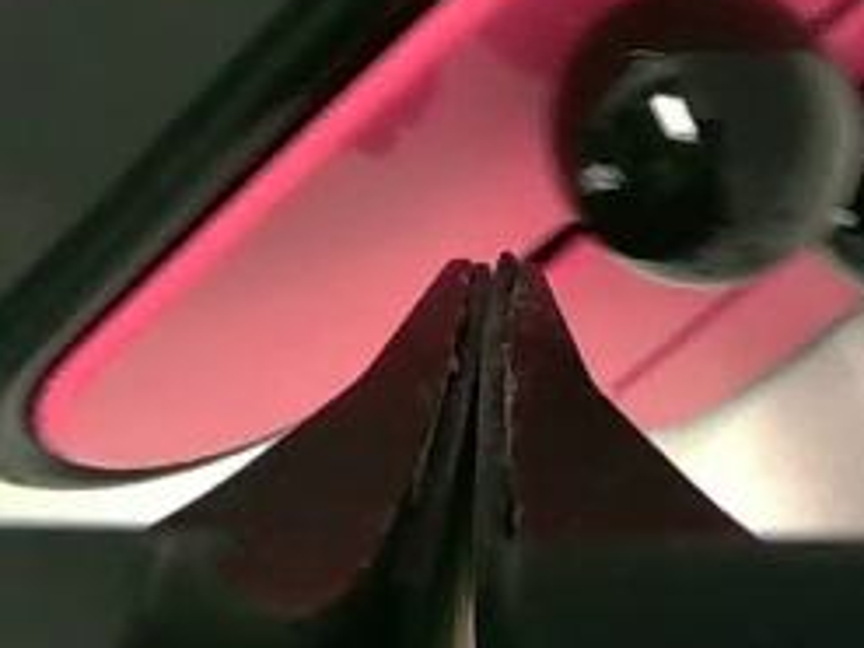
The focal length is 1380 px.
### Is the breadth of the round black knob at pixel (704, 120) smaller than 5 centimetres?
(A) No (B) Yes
B

